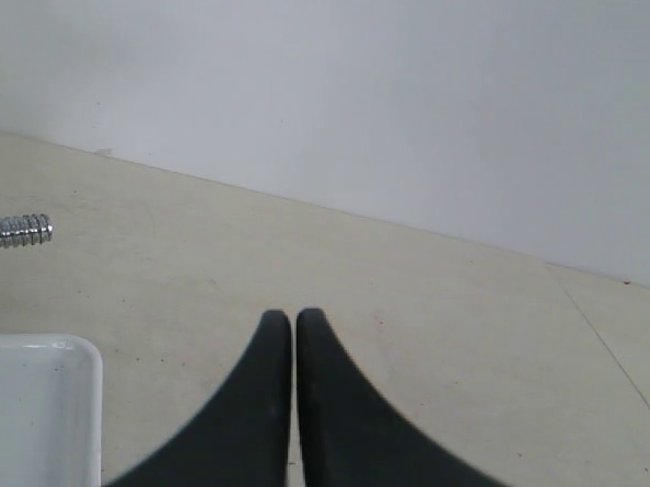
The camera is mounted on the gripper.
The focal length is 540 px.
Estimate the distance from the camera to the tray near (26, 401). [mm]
339 millimetres
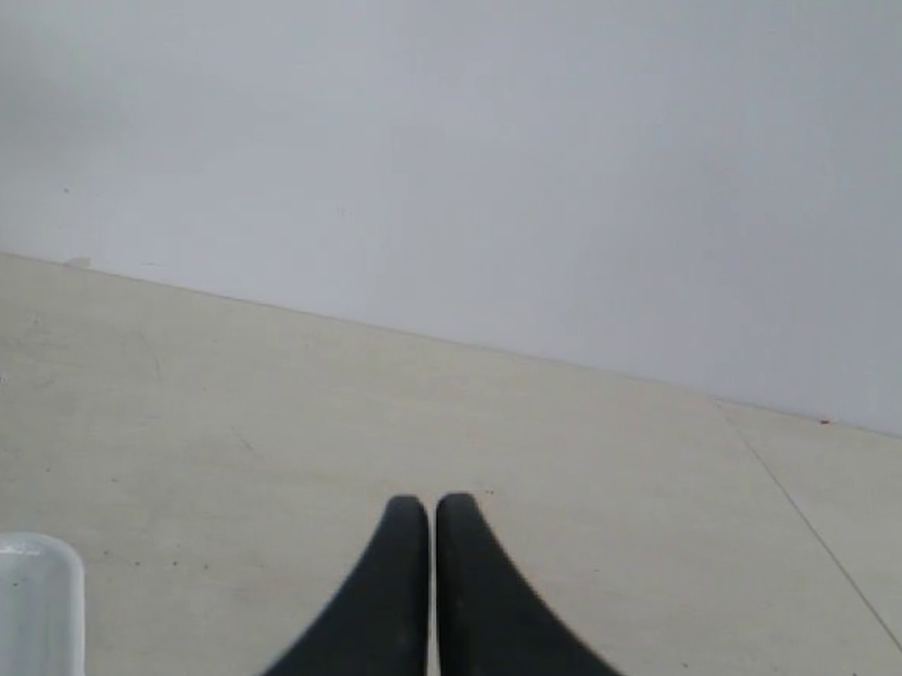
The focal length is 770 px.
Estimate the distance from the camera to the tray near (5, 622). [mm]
336 millimetres
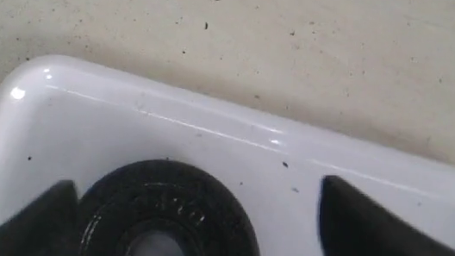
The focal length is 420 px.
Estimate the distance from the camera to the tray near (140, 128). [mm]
219 millimetres
